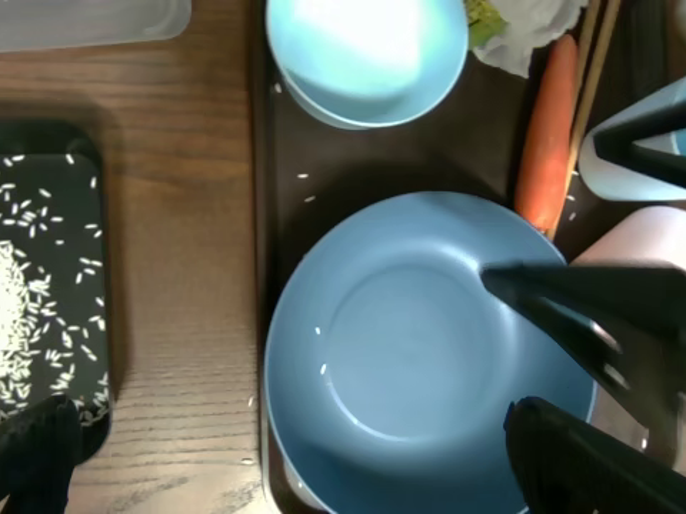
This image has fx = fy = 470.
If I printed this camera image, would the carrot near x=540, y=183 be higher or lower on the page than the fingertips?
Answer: Higher.
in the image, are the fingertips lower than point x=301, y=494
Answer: No.
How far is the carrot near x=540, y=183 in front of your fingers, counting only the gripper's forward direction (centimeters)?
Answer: 22.0 cm.
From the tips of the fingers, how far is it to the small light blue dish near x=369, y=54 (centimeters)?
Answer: 27.1 cm.
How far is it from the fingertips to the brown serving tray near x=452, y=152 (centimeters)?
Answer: 26.7 cm.
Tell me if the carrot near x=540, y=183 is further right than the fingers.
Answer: Yes.
